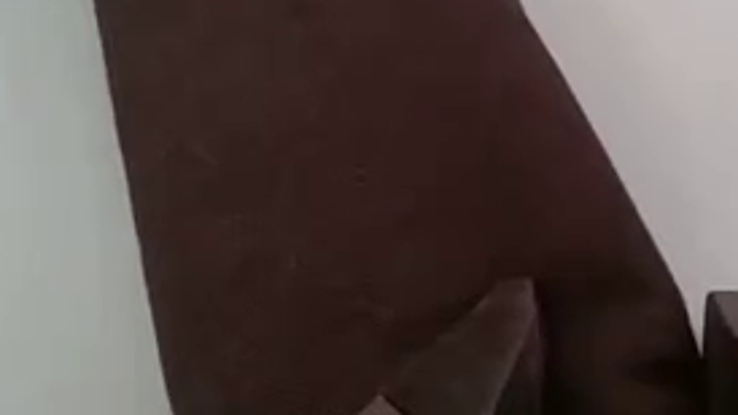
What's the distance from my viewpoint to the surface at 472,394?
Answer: That's 75 millimetres.
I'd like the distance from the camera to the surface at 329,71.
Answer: Roughly 128 millimetres from the viewpoint.
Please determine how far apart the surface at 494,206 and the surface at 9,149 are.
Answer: Around 77 millimetres, point to point.
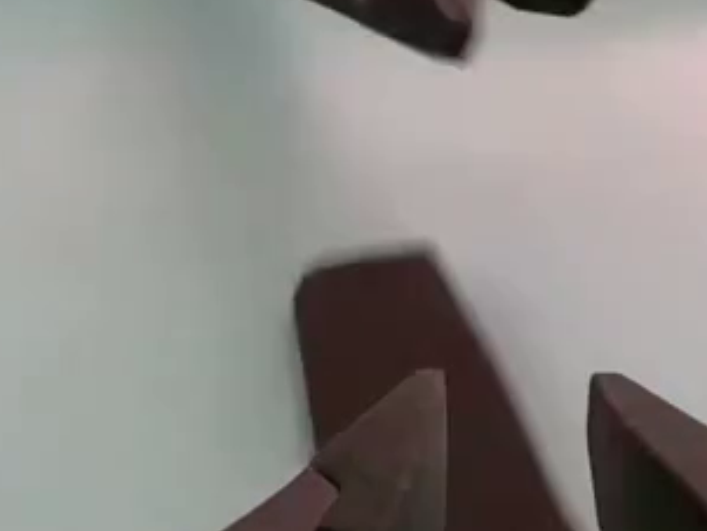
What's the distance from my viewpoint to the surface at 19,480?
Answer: That's 224 millimetres.
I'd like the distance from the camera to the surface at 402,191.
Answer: Roughly 341 millimetres from the viewpoint.
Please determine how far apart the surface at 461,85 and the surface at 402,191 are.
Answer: Around 116 millimetres, point to point.
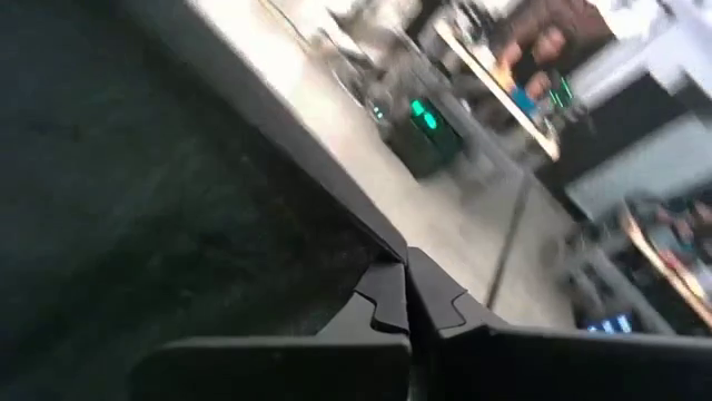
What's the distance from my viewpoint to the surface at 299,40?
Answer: That's 3370 millimetres.
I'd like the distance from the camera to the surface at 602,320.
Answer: Roughly 3015 millimetres from the viewpoint.
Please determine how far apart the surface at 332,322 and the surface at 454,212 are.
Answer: Around 3132 millimetres, point to point.
